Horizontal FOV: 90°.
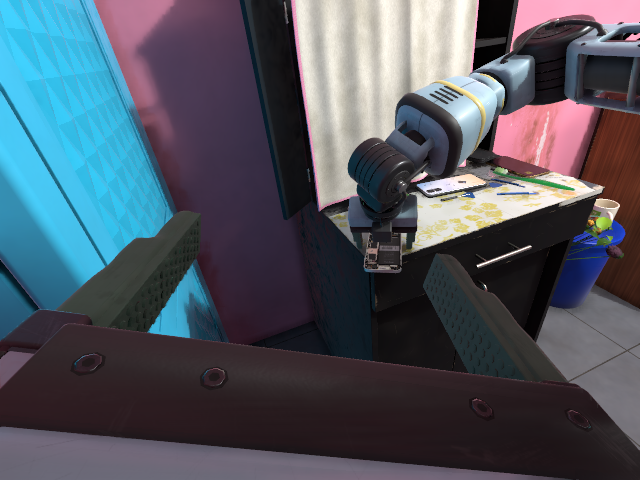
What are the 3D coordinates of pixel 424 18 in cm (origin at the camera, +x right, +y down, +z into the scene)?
(21.2, -44.8, 64.3)

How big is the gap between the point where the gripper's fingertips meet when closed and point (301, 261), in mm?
1112

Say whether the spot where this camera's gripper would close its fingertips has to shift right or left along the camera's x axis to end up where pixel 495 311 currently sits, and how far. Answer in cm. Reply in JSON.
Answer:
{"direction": "right", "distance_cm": 6.4}

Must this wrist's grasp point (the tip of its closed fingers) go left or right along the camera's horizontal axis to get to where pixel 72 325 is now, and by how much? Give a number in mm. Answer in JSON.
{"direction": "left", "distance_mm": 46}

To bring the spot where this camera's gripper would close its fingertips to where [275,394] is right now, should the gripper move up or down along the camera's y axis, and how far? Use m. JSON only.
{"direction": "down", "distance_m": 0.021}

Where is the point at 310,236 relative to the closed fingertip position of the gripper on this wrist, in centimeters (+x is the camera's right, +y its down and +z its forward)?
(-3.0, -1.7, 87.2)

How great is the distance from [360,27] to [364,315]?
23.18 inches

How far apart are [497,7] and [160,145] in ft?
3.228

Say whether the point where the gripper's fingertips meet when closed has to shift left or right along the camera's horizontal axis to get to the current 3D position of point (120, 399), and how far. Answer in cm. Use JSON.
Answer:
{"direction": "left", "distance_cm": 3.1}

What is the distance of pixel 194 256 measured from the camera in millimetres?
141

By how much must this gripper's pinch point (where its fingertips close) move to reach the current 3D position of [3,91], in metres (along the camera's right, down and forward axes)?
(-0.261, -0.128, 0.109)

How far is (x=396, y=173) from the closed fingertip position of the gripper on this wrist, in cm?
29.1

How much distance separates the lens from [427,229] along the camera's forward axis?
0.673 m

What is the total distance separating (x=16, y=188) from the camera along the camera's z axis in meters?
0.248

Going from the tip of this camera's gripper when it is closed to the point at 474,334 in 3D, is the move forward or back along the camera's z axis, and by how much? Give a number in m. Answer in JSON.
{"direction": "back", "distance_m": 0.038}

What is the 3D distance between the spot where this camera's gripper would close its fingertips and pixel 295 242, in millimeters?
1059

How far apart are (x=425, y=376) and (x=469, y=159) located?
100.8 cm

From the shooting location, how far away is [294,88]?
2.294ft

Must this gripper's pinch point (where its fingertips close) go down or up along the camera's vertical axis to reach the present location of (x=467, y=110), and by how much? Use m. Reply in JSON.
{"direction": "up", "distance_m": 0.171}

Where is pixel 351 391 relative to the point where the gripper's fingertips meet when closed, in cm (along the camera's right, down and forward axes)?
(0.6, 2.2, -9.4)
